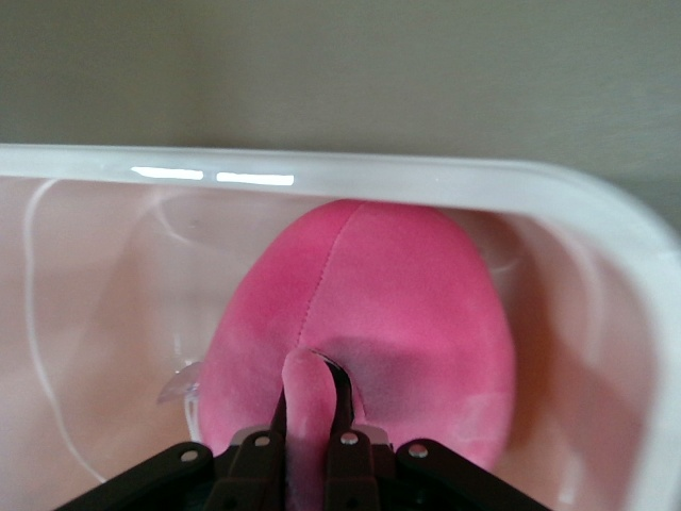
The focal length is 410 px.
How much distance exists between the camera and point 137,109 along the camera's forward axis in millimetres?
306

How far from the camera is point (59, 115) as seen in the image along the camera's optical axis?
32.9 centimetres

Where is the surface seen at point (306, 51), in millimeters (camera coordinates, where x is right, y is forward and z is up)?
(-23, 259, 130)

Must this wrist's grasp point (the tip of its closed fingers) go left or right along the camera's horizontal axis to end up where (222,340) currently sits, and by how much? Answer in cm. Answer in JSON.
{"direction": "left", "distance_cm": 4.4}

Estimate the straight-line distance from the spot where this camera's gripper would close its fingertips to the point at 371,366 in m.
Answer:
0.028

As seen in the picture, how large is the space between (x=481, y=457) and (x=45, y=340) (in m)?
0.266

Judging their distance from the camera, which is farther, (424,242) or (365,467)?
(424,242)

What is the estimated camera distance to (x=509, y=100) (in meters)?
0.233

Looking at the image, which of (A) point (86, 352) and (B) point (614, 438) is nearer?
(B) point (614, 438)

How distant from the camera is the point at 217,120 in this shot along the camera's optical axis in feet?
0.949

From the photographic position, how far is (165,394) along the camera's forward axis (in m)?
0.341

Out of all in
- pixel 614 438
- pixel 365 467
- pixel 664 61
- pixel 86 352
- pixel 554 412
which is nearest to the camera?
pixel 365 467

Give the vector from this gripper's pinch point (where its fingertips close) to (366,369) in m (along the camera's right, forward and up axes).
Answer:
(0.020, 0.000, 0.015)

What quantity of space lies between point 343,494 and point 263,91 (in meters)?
0.252

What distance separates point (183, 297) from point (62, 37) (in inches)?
8.58

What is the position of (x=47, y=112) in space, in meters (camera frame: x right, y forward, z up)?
(-0.241, 0.332, 0.118)

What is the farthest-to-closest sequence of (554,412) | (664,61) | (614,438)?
1. (554,412)
2. (664,61)
3. (614,438)

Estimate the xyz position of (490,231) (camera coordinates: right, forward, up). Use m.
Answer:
(0.090, 0.253, 0.016)

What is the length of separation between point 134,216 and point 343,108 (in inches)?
6.85

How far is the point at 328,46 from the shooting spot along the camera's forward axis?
0.835 ft

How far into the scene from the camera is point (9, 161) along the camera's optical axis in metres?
0.161

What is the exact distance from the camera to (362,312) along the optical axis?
169 mm

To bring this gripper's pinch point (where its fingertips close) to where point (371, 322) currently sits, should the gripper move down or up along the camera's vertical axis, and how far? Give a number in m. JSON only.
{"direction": "up", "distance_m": 0.033}

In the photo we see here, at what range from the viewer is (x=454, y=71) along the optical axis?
23.8cm

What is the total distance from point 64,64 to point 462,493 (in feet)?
1.271

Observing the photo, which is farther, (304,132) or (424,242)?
(304,132)

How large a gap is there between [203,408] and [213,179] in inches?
3.94
